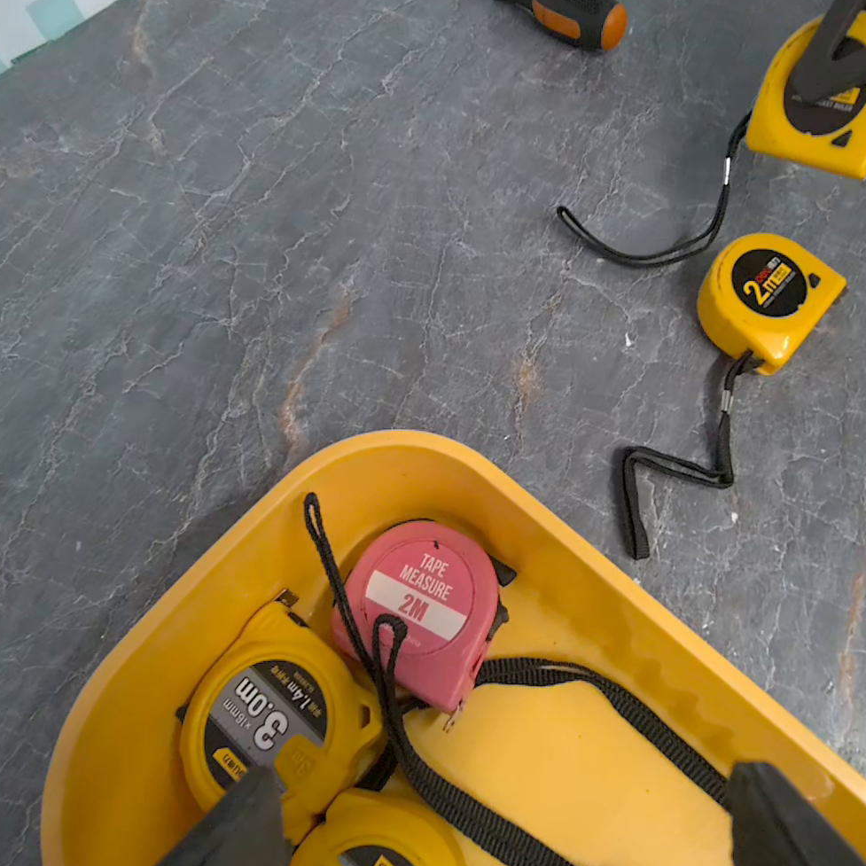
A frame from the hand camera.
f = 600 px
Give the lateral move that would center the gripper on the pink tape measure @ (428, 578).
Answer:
Left by 26 millimeters
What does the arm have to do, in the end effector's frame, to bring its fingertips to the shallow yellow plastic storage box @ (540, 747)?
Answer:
Right by 15 millimeters, down by 100 millimeters, forward by 92 millimeters
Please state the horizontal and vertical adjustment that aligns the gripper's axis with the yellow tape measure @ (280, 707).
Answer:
Left by 73 millimeters, down by 68 millimeters
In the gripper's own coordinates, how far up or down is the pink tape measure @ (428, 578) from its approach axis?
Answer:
Down by 47 millimeters
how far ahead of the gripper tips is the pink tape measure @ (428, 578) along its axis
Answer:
About 119 millimeters
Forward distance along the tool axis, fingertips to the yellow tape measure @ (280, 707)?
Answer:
About 81 millimeters
